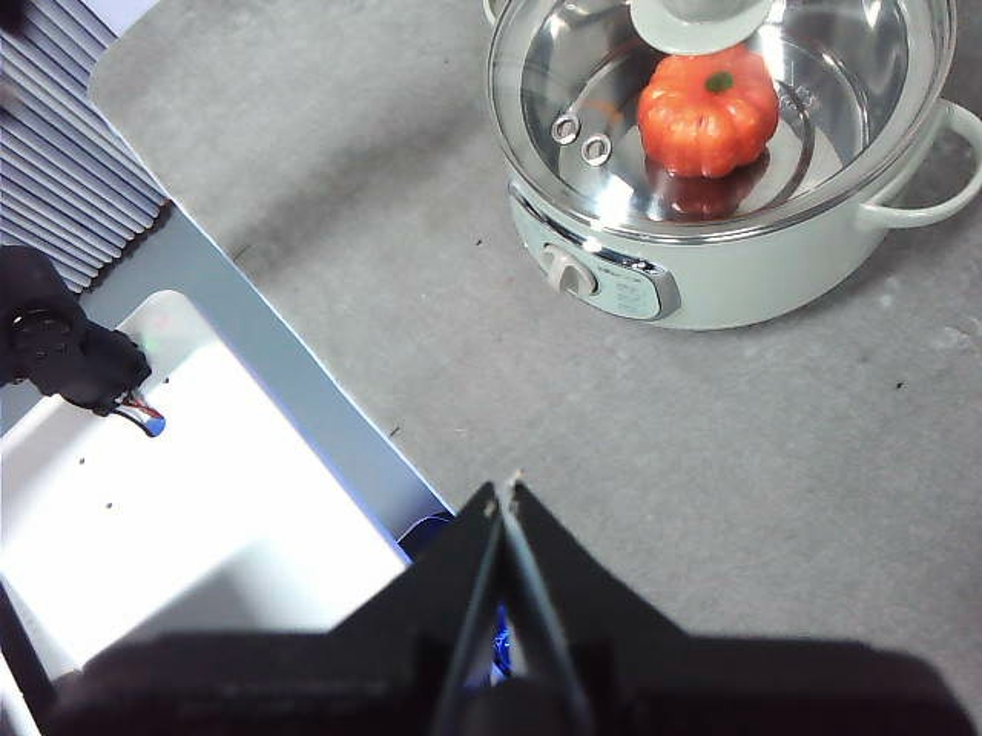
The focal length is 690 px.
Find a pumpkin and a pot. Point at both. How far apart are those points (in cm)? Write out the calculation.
Pumpkin: at (706, 115), depth ≈ 39.5 cm
Pot: at (737, 282), depth ≈ 37.0 cm
Gap in the image plane ≈ 9.9 cm
Depth gap = 39.5 − 37.0 = 2.5 cm
Total distance = √(gap in the image plane² + depth gap²) = √(9.9² + 2.5²) = 10.2 cm
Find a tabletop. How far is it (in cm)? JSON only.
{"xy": [462, 201], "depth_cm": 54.4}
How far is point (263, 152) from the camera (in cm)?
61.4
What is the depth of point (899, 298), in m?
0.435
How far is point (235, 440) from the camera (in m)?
0.577
